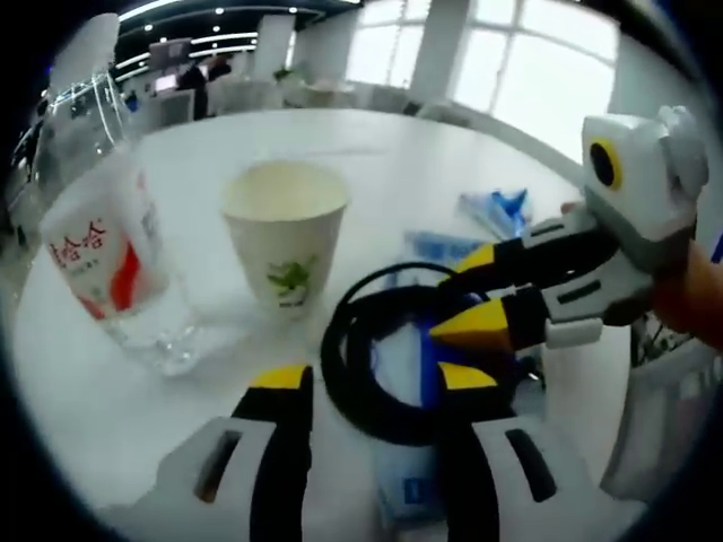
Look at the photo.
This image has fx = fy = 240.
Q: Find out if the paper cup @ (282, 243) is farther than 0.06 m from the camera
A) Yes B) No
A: A)
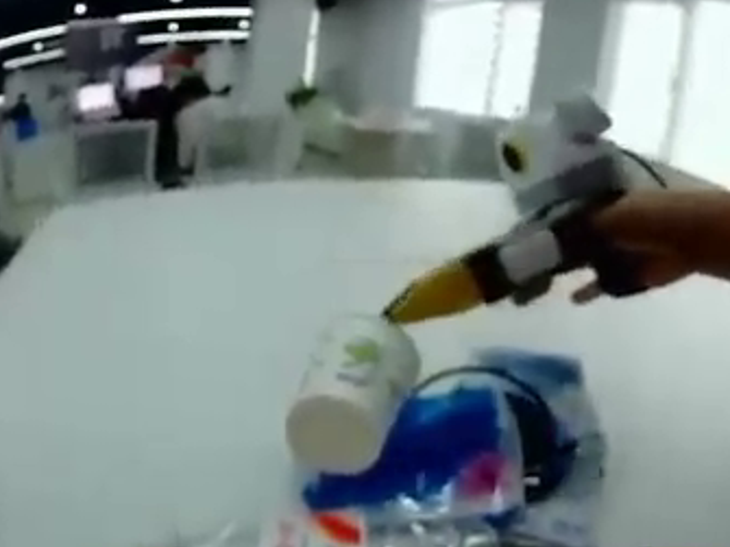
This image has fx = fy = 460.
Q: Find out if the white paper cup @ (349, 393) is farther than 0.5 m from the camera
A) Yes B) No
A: B)
